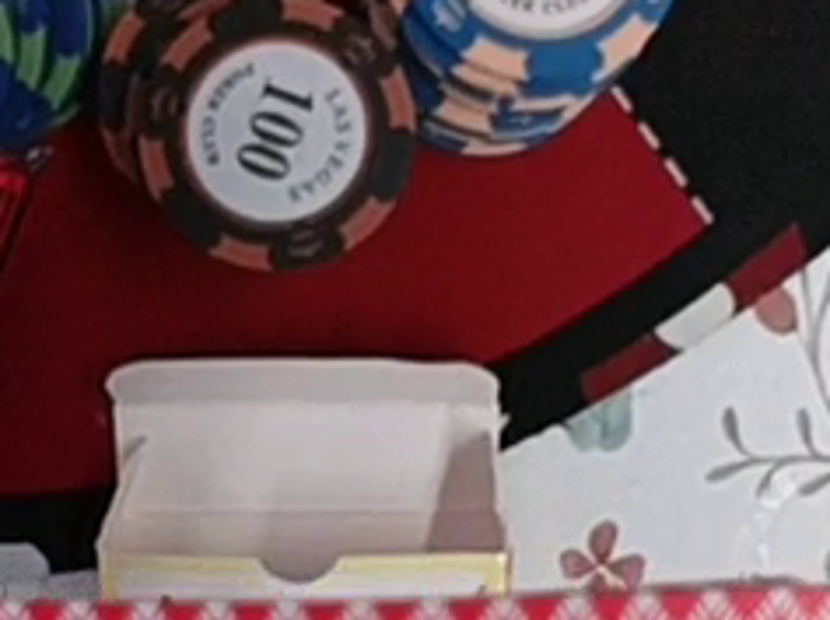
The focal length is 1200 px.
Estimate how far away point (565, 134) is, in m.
0.188
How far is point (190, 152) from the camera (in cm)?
16.6
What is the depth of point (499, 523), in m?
0.186
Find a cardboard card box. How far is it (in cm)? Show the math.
Position in the image: (278, 478)
Edge pixels: (120, 479), (499, 479)
Size in pixels = 499 − 120 = 379 px
True size ≈ 6.1 cm
Depth = focal length × true size ÷ size in pixels = 1200 × 6.1 ÷ 379 = 19.3 cm
